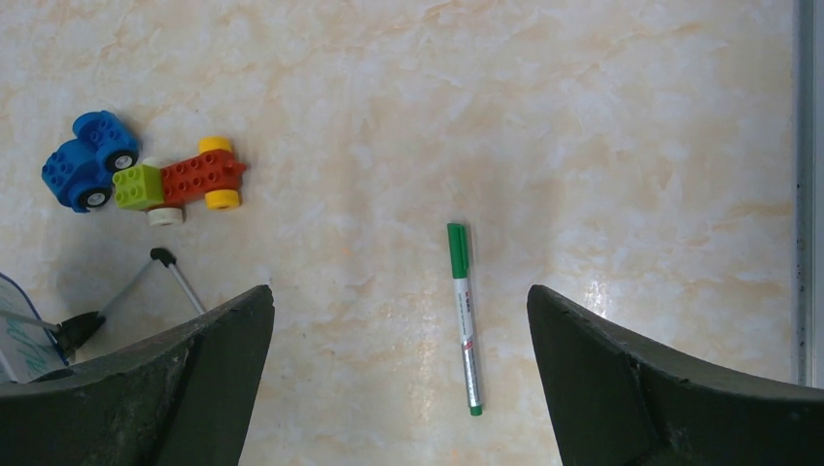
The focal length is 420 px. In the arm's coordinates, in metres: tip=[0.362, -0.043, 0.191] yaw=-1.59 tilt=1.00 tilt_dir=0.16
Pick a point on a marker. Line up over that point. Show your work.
Marker: pixel (459, 251)
Going straight down, the gripper lands at: (468, 286)
Gap right in the image: about -0.005 m
Gap up in the image: about 0.026 m
Image right, in the arm's axes = (cos(yaw), sin(yaw)) = (cos(-1.59), sin(-1.59)) = (-0.019, -1.000)
Image up, in the arm's axes = (-sin(yaw), cos(yaw)) = (1.000, -0.019)
Move = gap right * image right + gap up * image up = -0.005 * (-0.019, -1.000) + 0.026 * (1.000, -0.019) = (0.026, 0.005) m
Target = tip + move = (0.362, -0.043) + (0.026, 0.005) = (0.388, -0.038) m
Distance to move = sqrt(0.026^2 + 0.005^2) = 0.026 m
Lined up before the move (within 0.02 m)? 0.026 >= 0.02, so no
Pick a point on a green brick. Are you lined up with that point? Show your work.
Green brick: pixel (138, 184)
Going straight down, the gripper lands at: (468, 286)
Gap right in the image: about -0.271 m
Gap up in the image: about 0.084 m
Image right, in the arm's axes = (cos(yaw), sin(yaw)) = (cos(-1.59), sin(-1.59)) = (-0.019, -1.000)
Image up, in the arm's axes = (-sin(yaw), cos(yaw)) = (1.000, -0.019)
Move = gap right * image right + gap up * image up = -0.271 * (-0.019, -1.000) + 0.084 * (1.000, -0.019) = (0.089, 0.269) m
Target = tip + move = (0.362, -0.043) + (0.089, 0.269) = (0.451, 0.226) m
Distance to move = sqrt(0.089^2 + 0.269^2) = 0.283 m
Lined up (within 0.02 m)? 0.283 >= 0.02, so no
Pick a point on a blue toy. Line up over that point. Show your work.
Blue toy: pixel (98, 154)
Going straight down, the gripper lands at: (468, 286)
Gap right in the image: about -0.339 m
Gap up in the image: about 0.121 m
Image right, in the arm's axes = (cos(yaw), sin(yaw)) = (cos(-1.59), sin(-1.59)) = (-0.019, -1.000)
Image up, in the arm's axes = (-sin(yaw), cos(yaw)) = (1.000, -0.019)
Move = gap right * image right + gap up * image up = -0.339 * (-0.019, -1.000) + 0.121 * (1.000, -0.019) = (0.127, 0.337) m
Target = tip + move = (0.362, -0.043) + (0.127, 0.337) = (0.489, 0.294) m
Distance to move = sqrt(0.127^2 + 0.337^2) = 0.360 m
Lined up before the move (within 0.02 m)? 0.360 >= 0.02, so no
